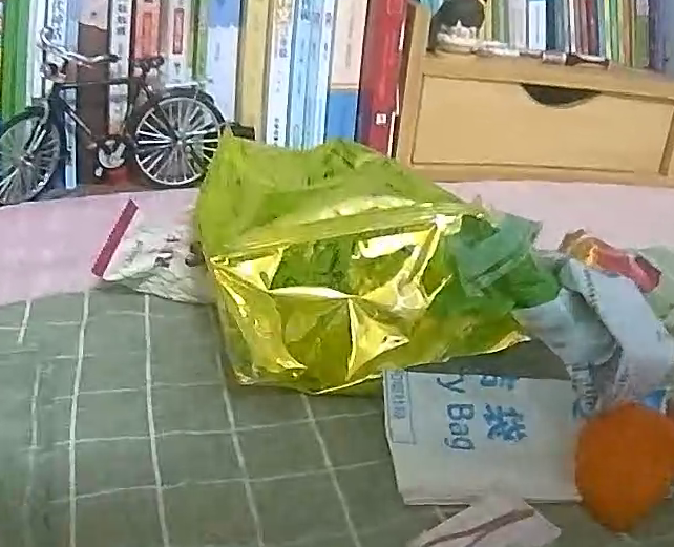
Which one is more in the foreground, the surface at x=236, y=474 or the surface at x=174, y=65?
surface at x=236, y=474
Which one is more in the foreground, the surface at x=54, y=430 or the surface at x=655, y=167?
surface at x=54, y=430
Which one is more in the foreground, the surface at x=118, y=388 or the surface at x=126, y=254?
surface at x=118, y=388
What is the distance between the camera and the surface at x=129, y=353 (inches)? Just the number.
12.9
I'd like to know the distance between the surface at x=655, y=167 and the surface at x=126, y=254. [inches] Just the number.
18.0
